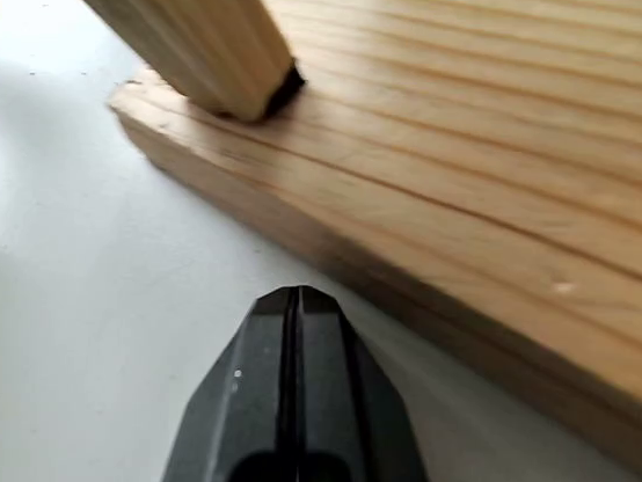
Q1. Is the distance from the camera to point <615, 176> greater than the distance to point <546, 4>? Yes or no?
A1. No.

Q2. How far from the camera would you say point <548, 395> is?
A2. About 6.7 cm.

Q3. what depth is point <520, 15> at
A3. About 9.9 cm.

